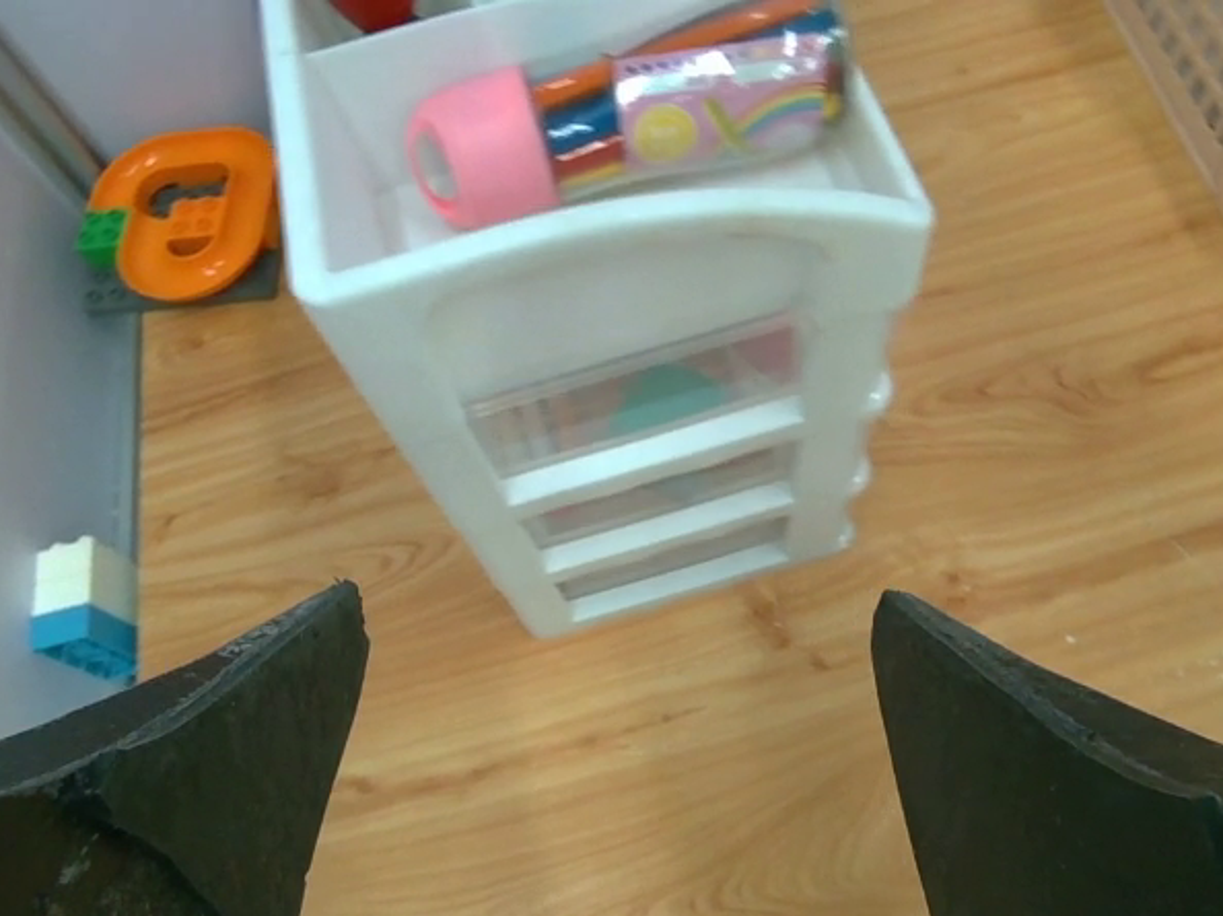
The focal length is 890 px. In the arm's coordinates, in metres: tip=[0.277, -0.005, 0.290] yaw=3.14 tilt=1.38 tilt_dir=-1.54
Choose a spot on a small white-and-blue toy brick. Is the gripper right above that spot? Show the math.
Small white-and-blue toy brick: pixel (85, 577)
Going straight down, the gripper lands at: (711, 835)
Error right in the image ≈ -0.329 m
Error up in the image ≈ 0.130 m
Image right, in the arm's axes = (cos(yaw), sin(yaw)) = (cos(3.14), sin(3.14)) = (-1.000, 0.002)
Image up, in the arm's axes = (-sin(yaw), cos(yaw)) = (-0.002, -1.000)
Move = error right × image right + error up × image up = -0.329 × (-1.000, 0.002) + 0.130 × (-0.002, -1.000) = (0.329, -0.131) m
Goal = tip + move = (0.277, -0.005) + (0.329, -0.131) = (0.606, -0.136) m
Distance to move = √(0.329² + (-0.131)²) = 0.354 m
Lined up (within 0.02 m)? 0.354 ≥ 0.02, so no
